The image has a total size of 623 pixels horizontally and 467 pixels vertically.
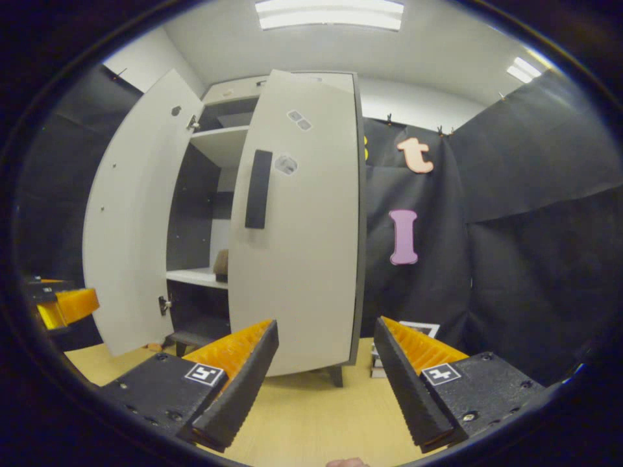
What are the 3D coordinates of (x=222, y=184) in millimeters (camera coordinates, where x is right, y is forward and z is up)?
(-354, 747, 220)

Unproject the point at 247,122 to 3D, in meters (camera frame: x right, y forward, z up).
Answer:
(-0.256, 0.677, 0.490)

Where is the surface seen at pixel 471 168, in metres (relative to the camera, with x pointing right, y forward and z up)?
(0.872, 0.838, 0.416)

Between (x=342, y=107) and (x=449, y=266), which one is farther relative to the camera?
(x=449, y=266)

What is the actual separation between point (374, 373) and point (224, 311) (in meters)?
0.561

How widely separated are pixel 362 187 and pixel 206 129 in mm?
582

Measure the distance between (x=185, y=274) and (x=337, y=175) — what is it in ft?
1.536

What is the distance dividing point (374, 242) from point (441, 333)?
0.707 m

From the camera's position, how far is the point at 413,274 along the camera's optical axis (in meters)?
0.901

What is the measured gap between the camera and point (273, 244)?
0.371 meters

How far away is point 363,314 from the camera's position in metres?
0.894

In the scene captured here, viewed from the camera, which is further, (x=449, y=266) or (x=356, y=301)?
(x=449, y=266)

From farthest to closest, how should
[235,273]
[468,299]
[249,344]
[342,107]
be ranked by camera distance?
1. [468,299]
2. [342,107]
3. [235,273]
4. [249,344]

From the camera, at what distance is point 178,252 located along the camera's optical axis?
0.516 metres

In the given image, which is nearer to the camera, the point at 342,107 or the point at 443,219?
the point at 342,107

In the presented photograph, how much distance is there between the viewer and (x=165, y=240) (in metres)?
0.453

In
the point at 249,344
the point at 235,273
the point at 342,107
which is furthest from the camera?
the point at 342,107

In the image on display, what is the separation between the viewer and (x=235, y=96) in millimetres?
514

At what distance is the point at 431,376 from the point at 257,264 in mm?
336

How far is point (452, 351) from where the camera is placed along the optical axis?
0.246 feet

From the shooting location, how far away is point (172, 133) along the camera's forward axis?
0.400 m

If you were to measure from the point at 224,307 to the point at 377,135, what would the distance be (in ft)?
4.088

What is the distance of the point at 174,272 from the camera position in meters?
0.463
